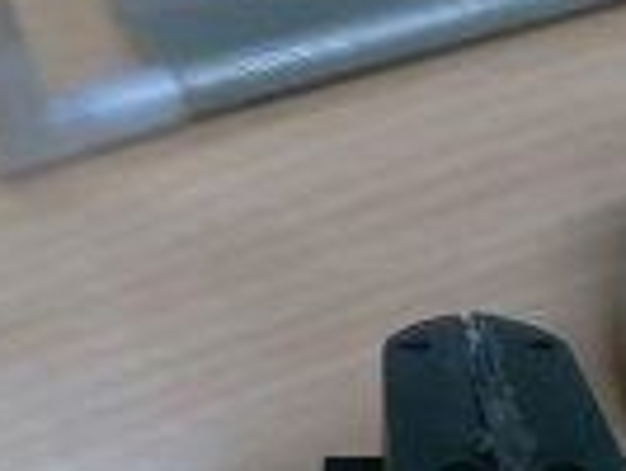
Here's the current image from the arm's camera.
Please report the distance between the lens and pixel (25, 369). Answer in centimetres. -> Depth: 16.5 centimetres.
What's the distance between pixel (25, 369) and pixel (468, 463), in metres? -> 0.105 metres
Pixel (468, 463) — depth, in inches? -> That's 3.1 inches.
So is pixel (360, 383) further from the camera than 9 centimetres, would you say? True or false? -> True
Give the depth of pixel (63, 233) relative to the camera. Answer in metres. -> That's 0.182 metres.
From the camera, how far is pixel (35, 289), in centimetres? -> Depth: 17.5 centimetres.
